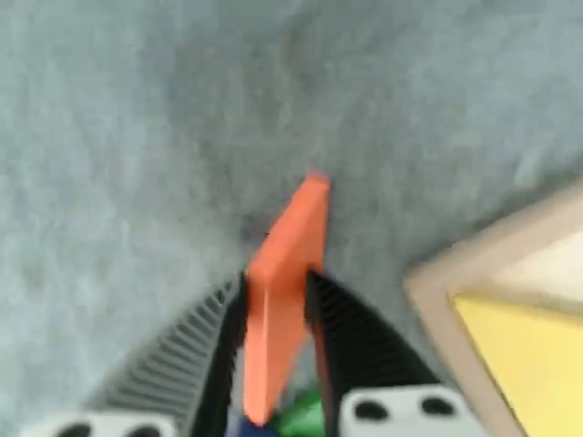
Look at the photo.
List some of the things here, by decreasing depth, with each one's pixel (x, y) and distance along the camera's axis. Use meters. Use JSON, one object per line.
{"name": "green puzzle piece", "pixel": [305, 418], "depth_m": 0.137}
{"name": "yellow puzzle piece", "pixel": [534, 356], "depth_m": 0.129}

